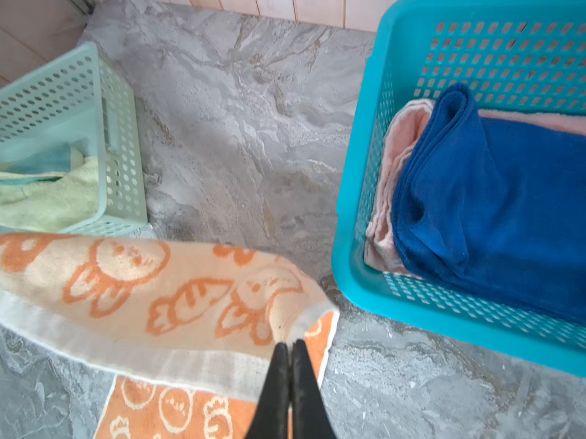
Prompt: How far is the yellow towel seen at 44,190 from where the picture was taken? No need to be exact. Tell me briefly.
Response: The distance from the camera to the yellow towel seen at 44,190 is 34 cm.

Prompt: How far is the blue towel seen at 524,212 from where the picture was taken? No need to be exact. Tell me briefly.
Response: The distance from the camera to the blue towel seen at 524,212 is 23 cm.

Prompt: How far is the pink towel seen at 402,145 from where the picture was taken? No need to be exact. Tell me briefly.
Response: The distance from the camera to the pink towel seen at 402,145 is 25 cm.

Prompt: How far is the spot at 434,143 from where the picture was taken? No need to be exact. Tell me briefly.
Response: The distance from the camera to the spot at 434,143 is 23 cm.

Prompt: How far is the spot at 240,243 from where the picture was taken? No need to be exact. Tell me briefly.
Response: The distance from the camera to the spot at 240,243 is 32 cm.

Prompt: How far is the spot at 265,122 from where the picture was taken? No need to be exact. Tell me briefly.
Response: The distance from the camera to the spot at 265,122 is 35 cm.

